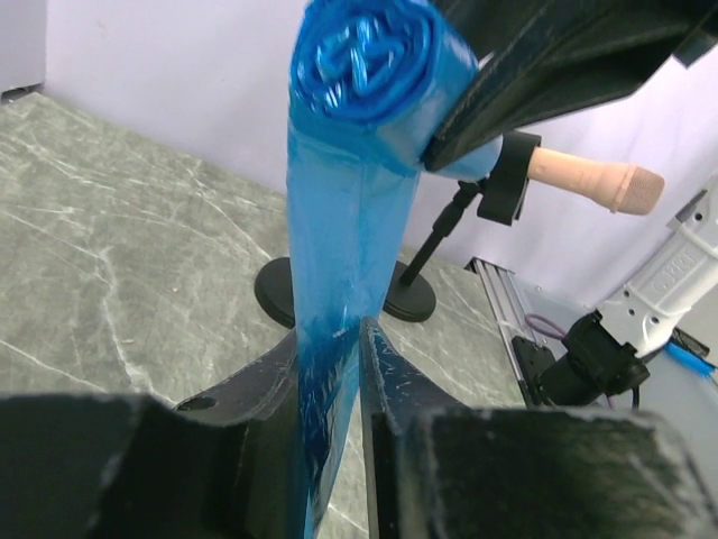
1. Would a sideways shift to the camera's right take the gripper toward or away from the beige handle?
toward
2. Which side, right or left, should the arm veer to deliberately nudge the beige handle?
right
